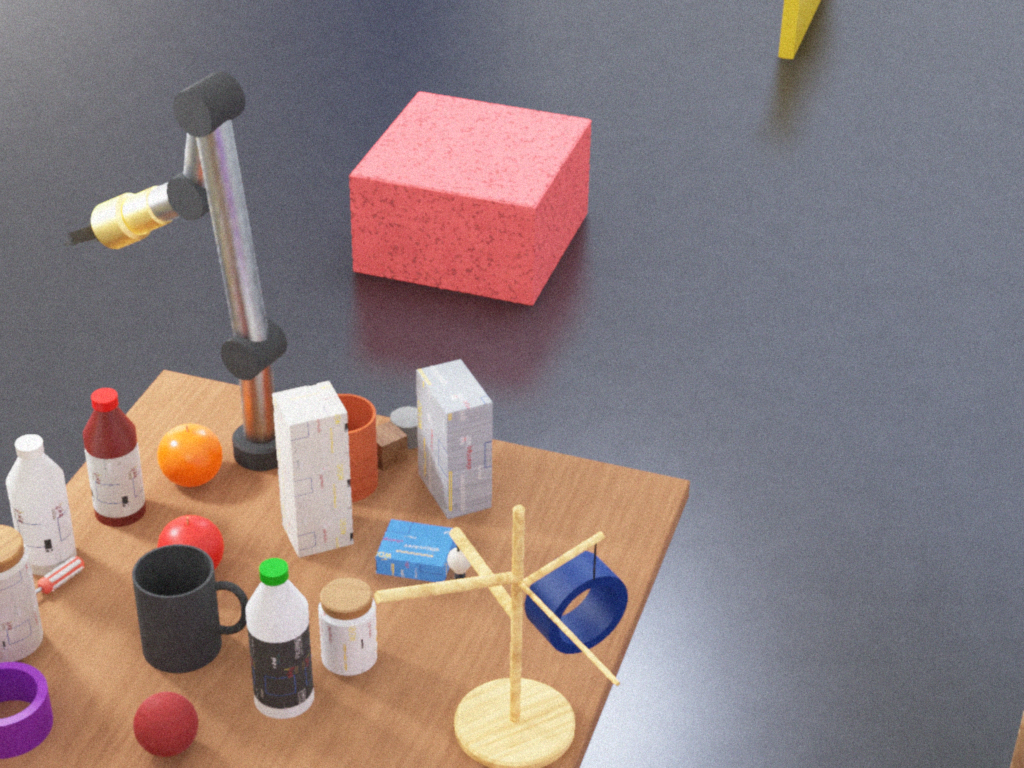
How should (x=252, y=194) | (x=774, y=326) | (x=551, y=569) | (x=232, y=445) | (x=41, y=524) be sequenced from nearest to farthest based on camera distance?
(x=551, y=569) → (x=41, y=524) → (x=232, y=445) → (x=774, y=326) → (x=252, y=194)

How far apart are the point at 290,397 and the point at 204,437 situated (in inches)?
7.92

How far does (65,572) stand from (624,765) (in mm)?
1025

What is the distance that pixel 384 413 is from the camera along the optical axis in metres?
3.552

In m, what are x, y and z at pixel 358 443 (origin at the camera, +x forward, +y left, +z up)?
(2.254, 0.187, -0.073)

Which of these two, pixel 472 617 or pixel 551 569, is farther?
pixel 472 617

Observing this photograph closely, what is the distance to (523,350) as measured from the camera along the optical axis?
3732 millimetres

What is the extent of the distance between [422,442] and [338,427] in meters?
0.195

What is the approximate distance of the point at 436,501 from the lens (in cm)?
230.3

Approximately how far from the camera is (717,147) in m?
4.446

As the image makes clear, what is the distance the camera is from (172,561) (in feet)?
6.792

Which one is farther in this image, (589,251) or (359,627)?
(589,251)

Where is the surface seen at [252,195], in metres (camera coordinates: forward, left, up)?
(4.228, 0.594, 0.431)

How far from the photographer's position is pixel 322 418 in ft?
6.929

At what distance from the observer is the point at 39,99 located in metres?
4.604

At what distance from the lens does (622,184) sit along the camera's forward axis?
4292mm

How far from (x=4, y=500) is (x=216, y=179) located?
1.392 meters
